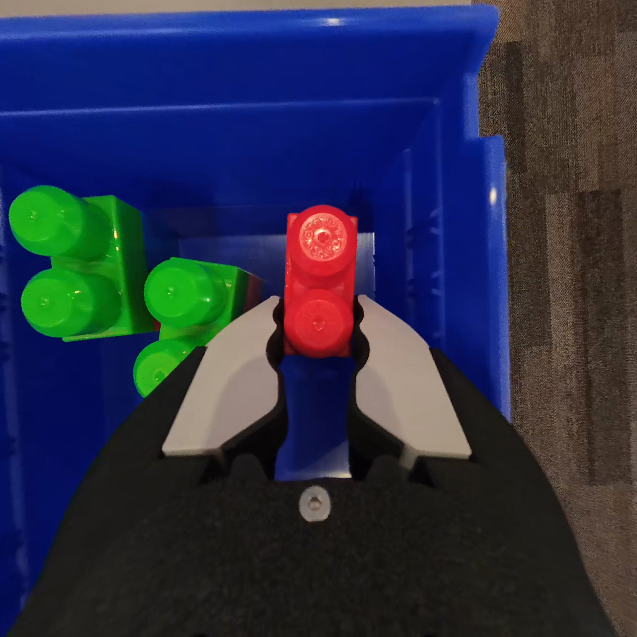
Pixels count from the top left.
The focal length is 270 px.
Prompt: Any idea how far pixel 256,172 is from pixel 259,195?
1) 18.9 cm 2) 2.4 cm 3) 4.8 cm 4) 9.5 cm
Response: 2)

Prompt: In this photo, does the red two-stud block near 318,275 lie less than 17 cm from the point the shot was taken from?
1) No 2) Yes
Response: 2)

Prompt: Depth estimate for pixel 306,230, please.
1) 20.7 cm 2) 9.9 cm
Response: 2)

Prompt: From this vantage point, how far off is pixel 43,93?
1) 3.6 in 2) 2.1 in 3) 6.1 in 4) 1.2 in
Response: 1)

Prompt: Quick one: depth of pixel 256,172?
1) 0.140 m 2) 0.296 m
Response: 1)

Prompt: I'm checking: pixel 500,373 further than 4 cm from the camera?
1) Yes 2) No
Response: 1)

